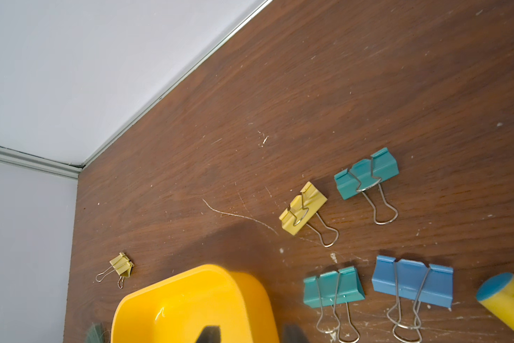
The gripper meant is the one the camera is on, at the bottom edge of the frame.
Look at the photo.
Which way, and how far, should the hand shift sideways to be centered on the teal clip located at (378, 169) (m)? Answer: 0.122 meters right.
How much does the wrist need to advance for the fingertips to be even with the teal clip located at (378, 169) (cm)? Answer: 13.9 centimeters.
